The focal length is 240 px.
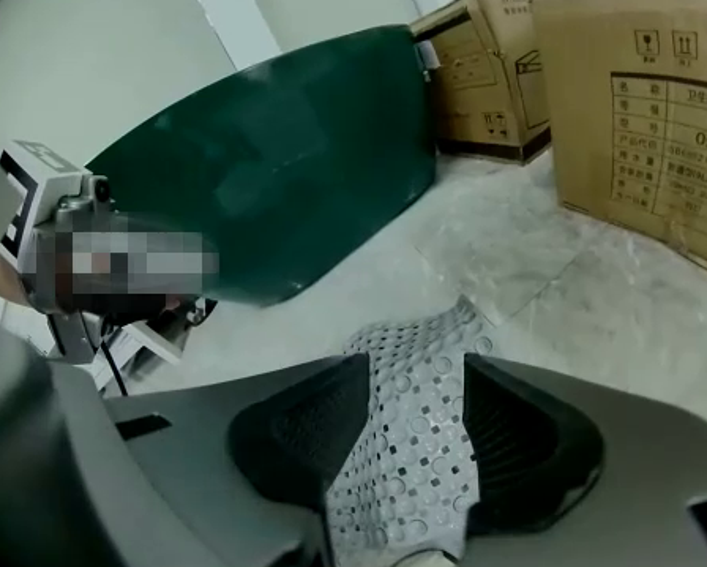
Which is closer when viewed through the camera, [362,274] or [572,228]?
[572,228]

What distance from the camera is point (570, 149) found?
0.279m

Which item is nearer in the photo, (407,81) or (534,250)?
(534,250)

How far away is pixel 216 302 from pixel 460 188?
43.96 inches

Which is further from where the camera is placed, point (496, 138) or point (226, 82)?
point (496, 138)

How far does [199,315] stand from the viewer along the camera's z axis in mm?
1078

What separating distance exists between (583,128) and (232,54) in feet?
4.101

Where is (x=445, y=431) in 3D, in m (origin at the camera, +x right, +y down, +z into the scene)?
(0.096, 0.175, 0.248)

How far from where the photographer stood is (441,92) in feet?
2.061

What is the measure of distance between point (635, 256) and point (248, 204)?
794 millimetres

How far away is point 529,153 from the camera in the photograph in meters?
0.536

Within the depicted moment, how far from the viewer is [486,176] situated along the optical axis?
625 millimetres

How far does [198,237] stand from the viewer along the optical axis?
1.678 ft

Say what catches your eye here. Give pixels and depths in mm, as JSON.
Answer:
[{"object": "mat", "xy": [412, 447], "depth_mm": 256}]

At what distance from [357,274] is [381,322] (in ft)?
0.634

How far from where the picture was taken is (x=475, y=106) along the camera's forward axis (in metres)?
0.550

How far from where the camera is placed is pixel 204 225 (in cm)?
50.2

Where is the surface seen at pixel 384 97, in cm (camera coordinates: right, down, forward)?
(5.7, -46.9, 49.4)
